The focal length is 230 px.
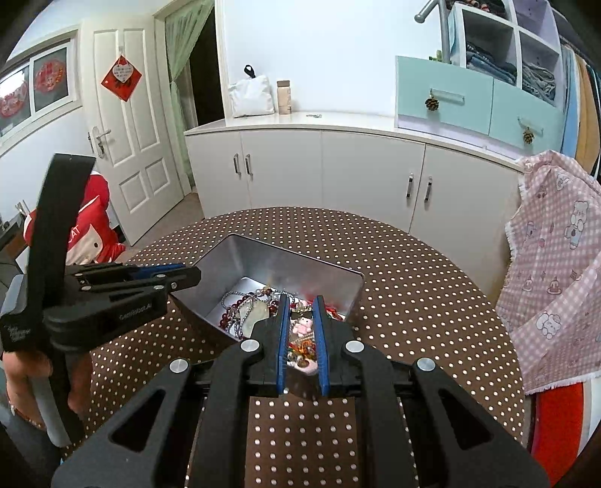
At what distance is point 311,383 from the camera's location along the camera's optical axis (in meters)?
0.134

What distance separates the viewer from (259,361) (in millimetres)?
73

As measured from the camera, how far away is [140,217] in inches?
62.63

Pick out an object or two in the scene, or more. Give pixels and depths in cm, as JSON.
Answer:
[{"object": "jewelry", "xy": [240, 306], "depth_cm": 22.1}, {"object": "open metal tin", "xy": [285, 262], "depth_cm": 21.2}, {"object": "small dark-gold trinket", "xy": [300, 309], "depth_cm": 22.2}]

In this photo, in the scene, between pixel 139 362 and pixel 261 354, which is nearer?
pixel 261 354

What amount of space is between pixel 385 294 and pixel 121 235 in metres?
1.992

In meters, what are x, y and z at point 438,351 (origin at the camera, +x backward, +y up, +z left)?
(-0.173, -0.099, -0.130)

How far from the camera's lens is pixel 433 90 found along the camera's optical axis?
0.564 m

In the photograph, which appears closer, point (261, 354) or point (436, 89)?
point (261, 354)

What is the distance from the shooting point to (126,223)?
1.451 m

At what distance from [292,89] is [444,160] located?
903 millimetres

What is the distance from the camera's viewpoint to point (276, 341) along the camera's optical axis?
0.083 meters

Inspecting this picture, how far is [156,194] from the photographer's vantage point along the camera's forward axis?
172.5cm

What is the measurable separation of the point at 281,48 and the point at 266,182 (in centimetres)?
81.2

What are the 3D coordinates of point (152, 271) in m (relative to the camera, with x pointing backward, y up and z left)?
(-0.169, -0.022, 0.125)

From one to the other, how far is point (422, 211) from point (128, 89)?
210.0 centimetres

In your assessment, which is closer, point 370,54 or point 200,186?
point 370,54

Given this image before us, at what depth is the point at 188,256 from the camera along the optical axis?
0.306m
